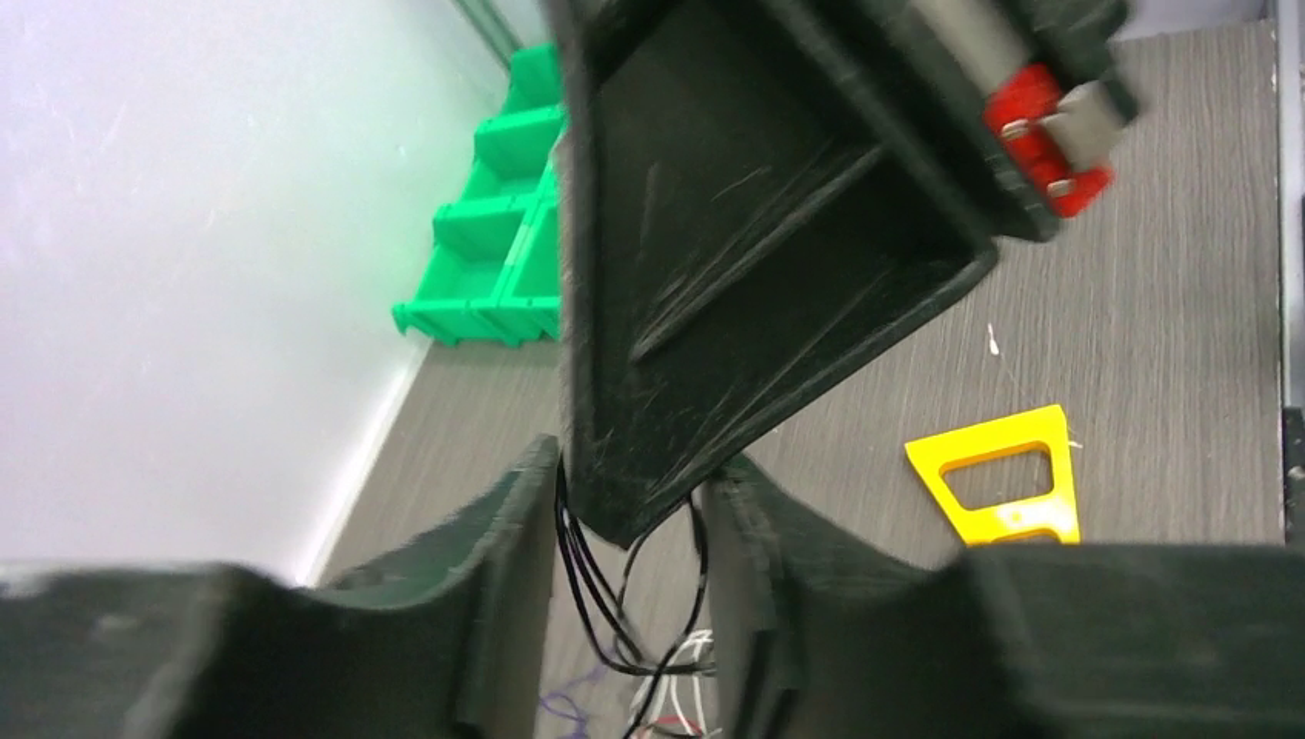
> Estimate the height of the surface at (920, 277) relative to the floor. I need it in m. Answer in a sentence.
Measured up from the floor, the surface at (920, 277) is at 0.37 metres.
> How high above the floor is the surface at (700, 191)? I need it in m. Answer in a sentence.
Relative to the floor, the height of the surface at (700, 191) is 0.39 metres.
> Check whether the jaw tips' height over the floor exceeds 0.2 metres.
yes
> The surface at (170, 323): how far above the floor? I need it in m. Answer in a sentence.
Measured up from the floor, the surface at (170, 323) is at 0.22 metres.
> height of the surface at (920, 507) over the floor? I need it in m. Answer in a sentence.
Measured up from the floor, the surface at (920, 507) is at 0.00 metres.
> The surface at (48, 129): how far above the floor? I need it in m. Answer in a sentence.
The surface at (48, 129) is 0.35 metres above the floor.
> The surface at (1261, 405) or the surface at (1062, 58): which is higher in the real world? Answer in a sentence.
The one that's higher is the surface at (1062, 58).
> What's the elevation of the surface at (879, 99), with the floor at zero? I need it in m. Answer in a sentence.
Measured up from the floor, the surface at (879, 99) is at 0.39 metres.
